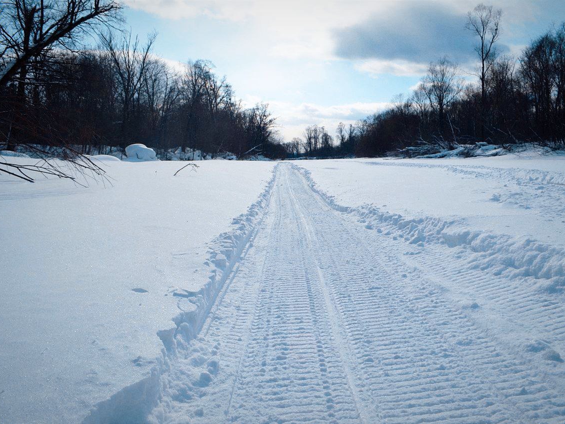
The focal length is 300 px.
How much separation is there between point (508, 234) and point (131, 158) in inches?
1115

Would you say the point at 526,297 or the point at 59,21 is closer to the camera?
the point at 526,297

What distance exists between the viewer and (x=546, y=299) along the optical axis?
129 inches

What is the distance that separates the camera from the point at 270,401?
7.57 feet

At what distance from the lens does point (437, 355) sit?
269 centimetres

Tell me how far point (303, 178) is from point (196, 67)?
47.1m

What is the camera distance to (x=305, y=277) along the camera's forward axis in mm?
4425

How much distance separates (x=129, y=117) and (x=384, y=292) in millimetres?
43937

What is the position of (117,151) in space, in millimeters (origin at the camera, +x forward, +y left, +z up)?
(38505, 20505, 7474)

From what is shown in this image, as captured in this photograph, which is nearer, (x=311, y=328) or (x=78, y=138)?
(x=311, y=328)

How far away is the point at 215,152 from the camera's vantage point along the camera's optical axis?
5078cm

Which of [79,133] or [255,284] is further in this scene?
[79,133]

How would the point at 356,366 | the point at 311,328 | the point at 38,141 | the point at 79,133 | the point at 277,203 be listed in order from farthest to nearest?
the point at 277,203 > the point at 79,133 > the point at 38,141 > the point at 311,328 > the point at 356,366

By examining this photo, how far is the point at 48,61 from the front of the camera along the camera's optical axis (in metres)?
6.13

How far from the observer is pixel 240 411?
88.1 inches

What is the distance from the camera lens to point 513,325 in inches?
115

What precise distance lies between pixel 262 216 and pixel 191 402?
6.53 m

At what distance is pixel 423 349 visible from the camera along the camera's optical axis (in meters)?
2.78

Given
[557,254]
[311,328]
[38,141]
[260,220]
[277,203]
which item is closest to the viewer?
[311,328]

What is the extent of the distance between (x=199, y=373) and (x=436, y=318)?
2.46 meters

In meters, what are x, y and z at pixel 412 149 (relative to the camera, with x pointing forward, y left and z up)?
(39.61, -17.19, 8.26)

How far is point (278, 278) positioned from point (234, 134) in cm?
5465

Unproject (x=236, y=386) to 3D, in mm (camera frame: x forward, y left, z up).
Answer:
(2464, 369, -1403)
